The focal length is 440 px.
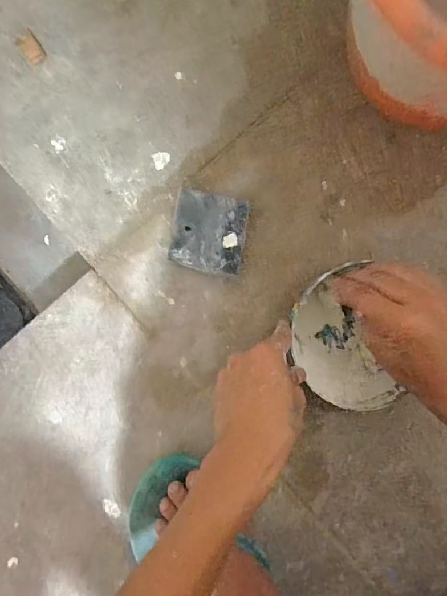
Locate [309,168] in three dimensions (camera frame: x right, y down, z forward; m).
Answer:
(0.091, -0.137, 0.465)

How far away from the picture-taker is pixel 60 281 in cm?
55.7

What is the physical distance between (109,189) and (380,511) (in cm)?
44.3

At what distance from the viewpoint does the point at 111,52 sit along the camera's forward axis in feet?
1.53

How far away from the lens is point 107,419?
46.0 cm

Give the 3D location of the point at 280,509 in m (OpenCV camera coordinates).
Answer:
(0.060, 0.221, 0.457)

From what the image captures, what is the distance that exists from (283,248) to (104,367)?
22.6cm

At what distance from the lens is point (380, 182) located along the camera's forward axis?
467 millimetres

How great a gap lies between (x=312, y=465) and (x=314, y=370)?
3.96 inches

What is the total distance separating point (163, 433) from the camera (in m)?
0.46

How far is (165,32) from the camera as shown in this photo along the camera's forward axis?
18.40 inches

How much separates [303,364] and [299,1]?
38.3 centimetres

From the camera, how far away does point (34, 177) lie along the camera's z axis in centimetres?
46.1

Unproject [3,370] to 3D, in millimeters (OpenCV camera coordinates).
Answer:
(-226, 75, 450)

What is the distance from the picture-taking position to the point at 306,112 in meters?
0.47

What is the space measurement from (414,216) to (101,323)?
0.35 m

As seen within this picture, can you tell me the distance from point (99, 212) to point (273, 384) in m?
0.26

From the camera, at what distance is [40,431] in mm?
457
